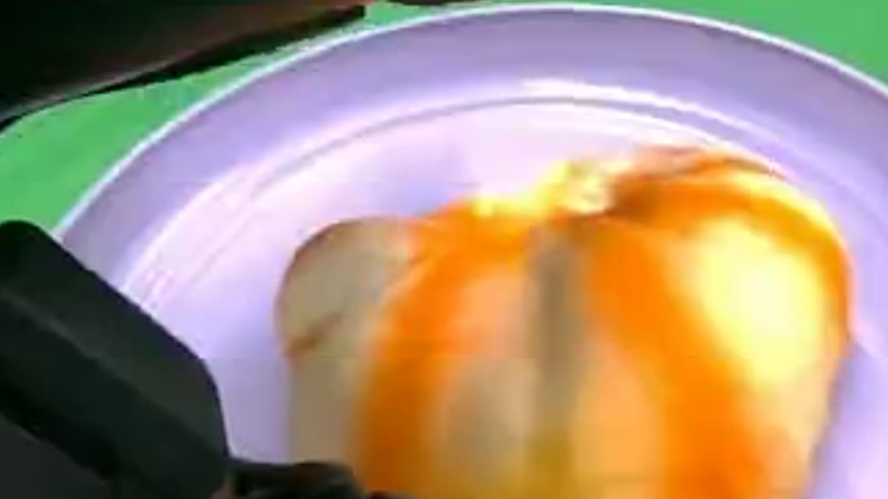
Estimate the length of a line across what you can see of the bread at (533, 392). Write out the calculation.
Actual size ≈ 9.6 cm
Edge pixels: (294, 438), (849, 333)
Size in the image = √((849 - 294)² + (438 - 333)²) = 565 px
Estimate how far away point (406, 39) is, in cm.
27.4
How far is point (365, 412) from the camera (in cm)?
17.3
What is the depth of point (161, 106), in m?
0.314
